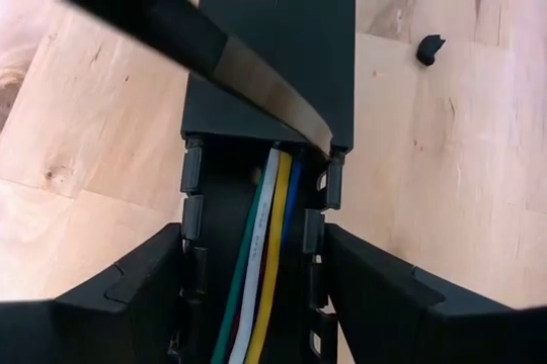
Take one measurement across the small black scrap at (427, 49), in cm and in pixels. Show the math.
Physical size ≈ 1.4 cm
Edge pixels: (421, 63), (436, 34)
Apparent size = √((436 − 421)² + (63 − 34)²) = 33 px
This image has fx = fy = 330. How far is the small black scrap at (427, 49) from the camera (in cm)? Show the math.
Distance = focal length × physical size ÷ apparent size = 330 × 1.4 ÷ 33 = 14.0 cm
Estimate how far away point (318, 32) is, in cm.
9.9
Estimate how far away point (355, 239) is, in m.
0.092
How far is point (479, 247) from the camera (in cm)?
13.6
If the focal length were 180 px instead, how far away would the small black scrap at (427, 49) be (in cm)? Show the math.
Distance = focal length × physical size ÷ apparent size = 180 × 1.4 ÷ 33 = 7.6 cm
